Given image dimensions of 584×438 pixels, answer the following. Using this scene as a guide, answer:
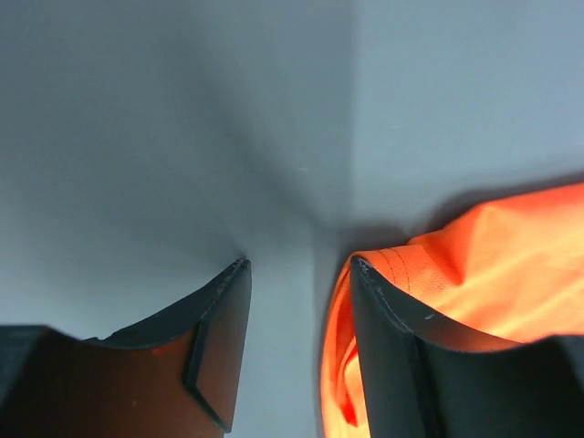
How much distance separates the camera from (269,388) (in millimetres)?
206

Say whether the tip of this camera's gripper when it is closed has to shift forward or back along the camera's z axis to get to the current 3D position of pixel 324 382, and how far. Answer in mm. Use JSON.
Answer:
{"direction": "forward", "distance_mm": 56}

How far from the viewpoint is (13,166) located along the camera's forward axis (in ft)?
0.350

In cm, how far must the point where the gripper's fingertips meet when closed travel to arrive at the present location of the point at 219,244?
3.4

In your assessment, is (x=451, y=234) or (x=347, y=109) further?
(x=451, y=234)

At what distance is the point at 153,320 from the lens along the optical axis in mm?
84

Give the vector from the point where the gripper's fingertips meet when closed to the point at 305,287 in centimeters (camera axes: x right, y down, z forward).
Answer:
(0.3, 1.2, 1.4)

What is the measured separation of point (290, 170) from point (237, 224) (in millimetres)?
30

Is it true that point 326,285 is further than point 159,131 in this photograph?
Yes

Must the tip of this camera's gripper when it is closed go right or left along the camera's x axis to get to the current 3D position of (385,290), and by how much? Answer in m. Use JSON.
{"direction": "right", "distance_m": 0.025}

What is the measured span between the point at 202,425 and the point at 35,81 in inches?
3.88

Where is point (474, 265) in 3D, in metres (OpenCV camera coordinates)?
(0.082, 0.021, 0.164)

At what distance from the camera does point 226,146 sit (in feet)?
0.383

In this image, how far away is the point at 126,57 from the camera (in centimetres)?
9.6

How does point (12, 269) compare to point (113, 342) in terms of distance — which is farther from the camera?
point (12, 269)

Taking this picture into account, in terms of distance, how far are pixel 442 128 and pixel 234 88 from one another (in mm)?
76

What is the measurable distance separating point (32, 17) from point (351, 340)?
17.1 centimetres

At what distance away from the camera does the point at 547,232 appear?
0.170 meters

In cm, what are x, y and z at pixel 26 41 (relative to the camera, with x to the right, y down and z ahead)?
(-6.9, -4.5, 9.0)

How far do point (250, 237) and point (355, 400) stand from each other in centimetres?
12.7

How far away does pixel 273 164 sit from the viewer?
12.4 centimetres

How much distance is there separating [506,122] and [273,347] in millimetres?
147

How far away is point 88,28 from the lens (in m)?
0.091

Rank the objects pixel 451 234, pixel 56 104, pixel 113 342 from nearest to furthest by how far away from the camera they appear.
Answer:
pixel 113 342, pixel 56 104, pixel 451 234

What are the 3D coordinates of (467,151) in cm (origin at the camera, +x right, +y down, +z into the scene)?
(6.6, -2.6, 13.8)

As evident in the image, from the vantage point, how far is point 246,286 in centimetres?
13.6

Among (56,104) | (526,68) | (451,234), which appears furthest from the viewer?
(451,234)
